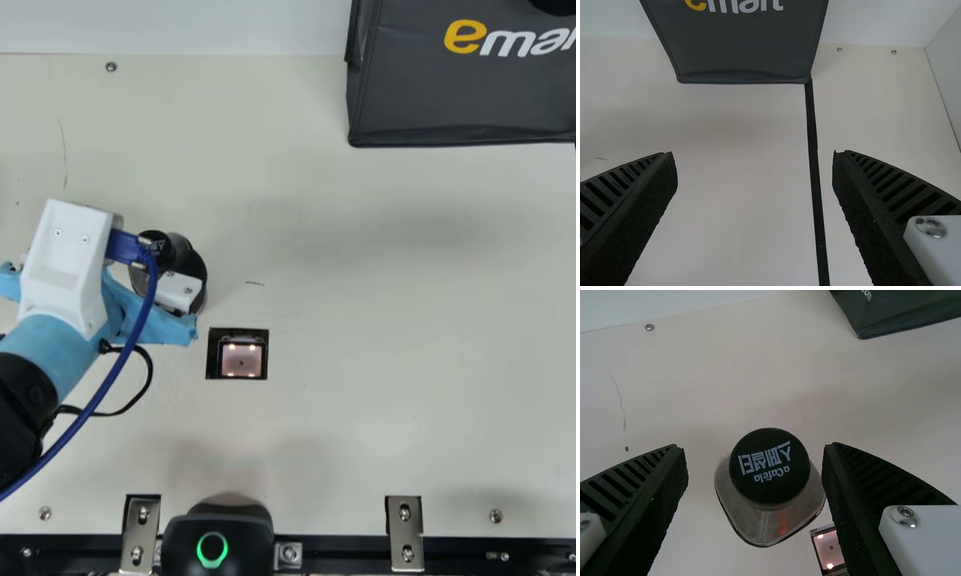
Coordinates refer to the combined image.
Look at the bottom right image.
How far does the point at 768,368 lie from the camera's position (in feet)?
1.115

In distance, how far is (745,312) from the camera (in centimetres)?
38.6

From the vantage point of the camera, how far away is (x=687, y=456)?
285mm

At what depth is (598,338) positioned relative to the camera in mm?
363

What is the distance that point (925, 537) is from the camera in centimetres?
6.1

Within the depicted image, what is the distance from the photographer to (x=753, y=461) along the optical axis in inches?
4.32

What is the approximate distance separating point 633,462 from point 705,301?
363mm

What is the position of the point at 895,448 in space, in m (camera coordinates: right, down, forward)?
(0.157, 0.024, 0.290)

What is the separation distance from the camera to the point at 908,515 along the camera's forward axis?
0.218 ft

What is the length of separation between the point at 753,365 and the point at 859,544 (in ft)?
1.004

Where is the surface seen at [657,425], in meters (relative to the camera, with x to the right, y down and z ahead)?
(-0.147, -0.004, 0.302)

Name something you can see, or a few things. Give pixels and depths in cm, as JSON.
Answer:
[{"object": "coffee bottle", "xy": [769, 489], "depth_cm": 10.4}]

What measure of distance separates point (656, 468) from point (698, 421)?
0.699ft

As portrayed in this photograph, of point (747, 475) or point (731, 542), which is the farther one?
point (731, 542)

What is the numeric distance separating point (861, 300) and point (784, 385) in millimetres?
171

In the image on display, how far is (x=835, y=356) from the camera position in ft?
1.146

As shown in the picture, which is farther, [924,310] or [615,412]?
[924,310]

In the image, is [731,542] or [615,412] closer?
[731,542]
